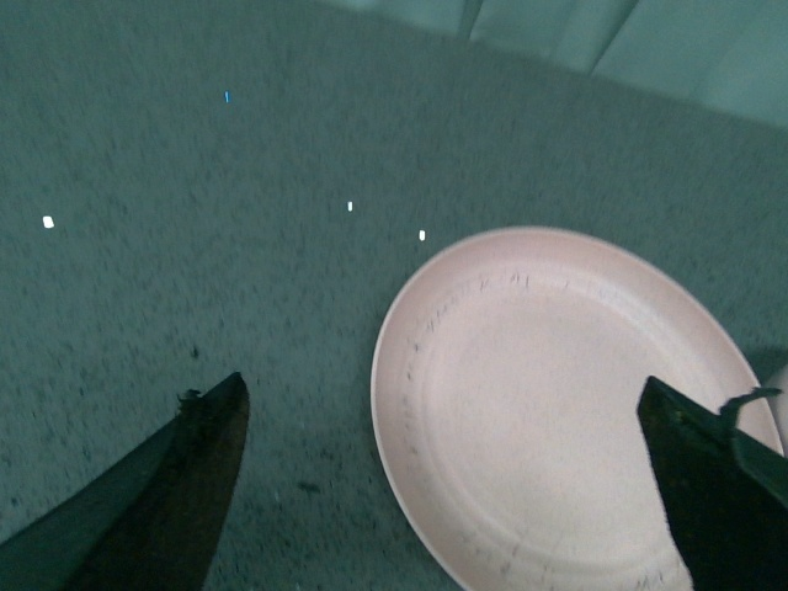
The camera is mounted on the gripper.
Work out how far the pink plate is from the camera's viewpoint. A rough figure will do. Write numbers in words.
Twenty-eight centimetres
